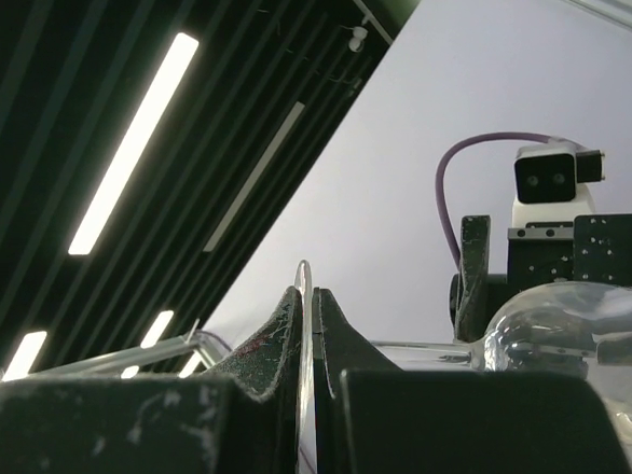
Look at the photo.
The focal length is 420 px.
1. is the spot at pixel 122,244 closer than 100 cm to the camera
No.
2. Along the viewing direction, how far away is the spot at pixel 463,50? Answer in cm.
About 74.8 cm.
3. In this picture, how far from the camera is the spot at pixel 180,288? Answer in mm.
About 2924 mm.
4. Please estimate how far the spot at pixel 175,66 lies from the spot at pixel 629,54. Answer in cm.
About 161.2 cm.
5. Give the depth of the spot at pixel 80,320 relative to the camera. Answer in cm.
About 240.6 cm.
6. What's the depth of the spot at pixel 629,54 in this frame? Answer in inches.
About 24.4 in.
